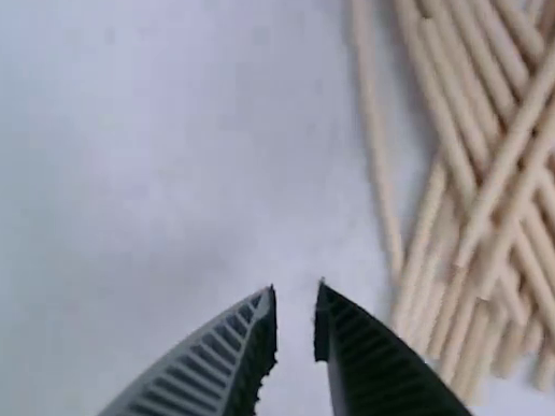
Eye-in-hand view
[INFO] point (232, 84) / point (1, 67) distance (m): 0.099
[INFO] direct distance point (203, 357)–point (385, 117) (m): 0.113
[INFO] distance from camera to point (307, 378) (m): 0.197
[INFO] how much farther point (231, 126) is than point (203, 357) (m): 0.086
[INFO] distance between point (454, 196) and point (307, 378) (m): 0.094
